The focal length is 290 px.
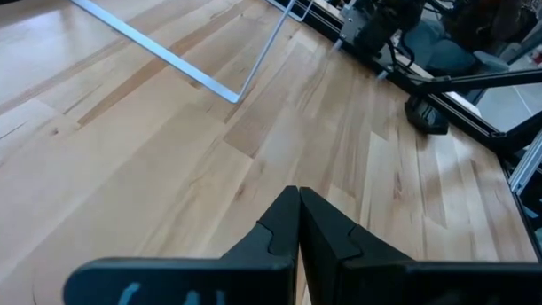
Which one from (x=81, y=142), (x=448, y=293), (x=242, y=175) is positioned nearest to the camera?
(x=448, y=293)

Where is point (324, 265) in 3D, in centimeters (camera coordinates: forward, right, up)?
(7.2, 1.4, -2.9)

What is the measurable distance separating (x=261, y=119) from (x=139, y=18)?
191 mm

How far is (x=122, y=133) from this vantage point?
0.806ft

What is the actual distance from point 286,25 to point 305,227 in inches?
19.34

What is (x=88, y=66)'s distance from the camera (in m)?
0.27

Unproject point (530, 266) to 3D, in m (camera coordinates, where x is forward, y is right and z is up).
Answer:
(0.035, 0.033, -0.014)

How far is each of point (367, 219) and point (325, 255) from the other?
265mm

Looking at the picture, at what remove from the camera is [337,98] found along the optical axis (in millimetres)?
438

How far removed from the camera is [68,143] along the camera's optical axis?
0.22m

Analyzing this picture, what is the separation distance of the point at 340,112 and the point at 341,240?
372 mm

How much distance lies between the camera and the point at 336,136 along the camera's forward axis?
0.38 meters

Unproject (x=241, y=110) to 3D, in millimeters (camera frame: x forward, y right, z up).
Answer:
(328, -33, 48)

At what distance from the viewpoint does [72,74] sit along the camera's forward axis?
10.12 inches

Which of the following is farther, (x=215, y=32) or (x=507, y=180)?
(x=507, y=180)

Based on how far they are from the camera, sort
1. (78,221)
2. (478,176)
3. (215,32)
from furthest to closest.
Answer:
1. (478,176)
2. (215,32)
3. (78,221)

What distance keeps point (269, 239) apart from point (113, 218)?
0.589ft

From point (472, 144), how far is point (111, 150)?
25.08 inches

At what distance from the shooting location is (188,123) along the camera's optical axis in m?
0.28

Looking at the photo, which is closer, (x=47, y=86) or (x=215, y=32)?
(x=47, y=86)

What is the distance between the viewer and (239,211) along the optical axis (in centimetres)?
25.1

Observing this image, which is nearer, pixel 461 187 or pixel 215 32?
pixel 215 32

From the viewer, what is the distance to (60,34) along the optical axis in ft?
0.91
